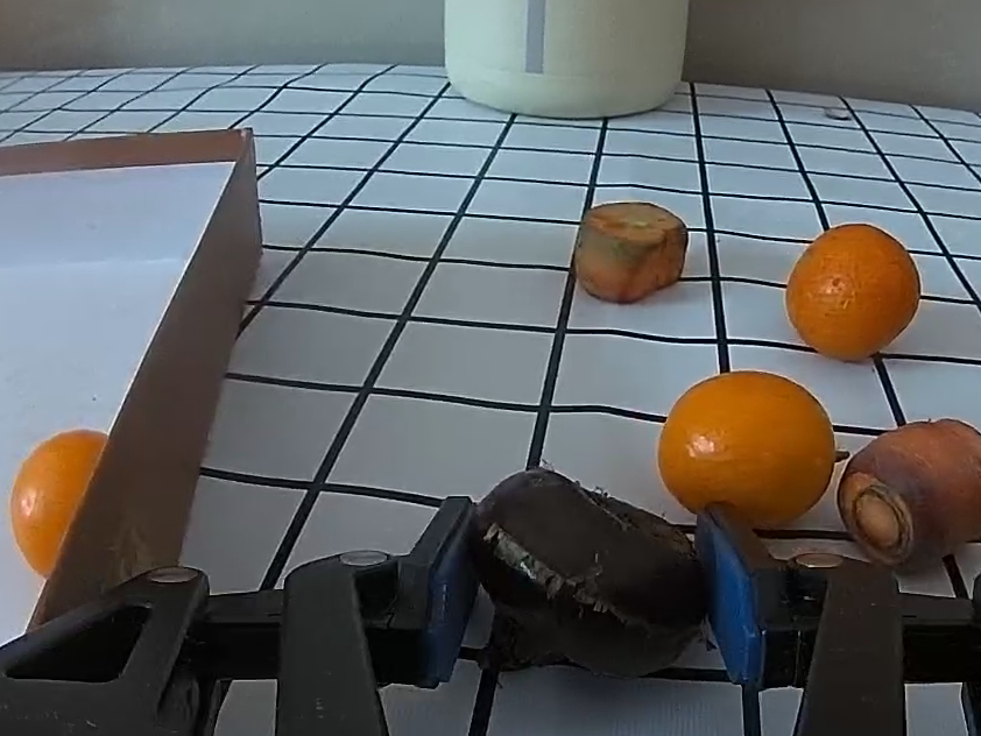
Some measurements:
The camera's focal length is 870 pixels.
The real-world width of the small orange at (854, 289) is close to 1.5 inches.
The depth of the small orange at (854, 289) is 8.8 inches.
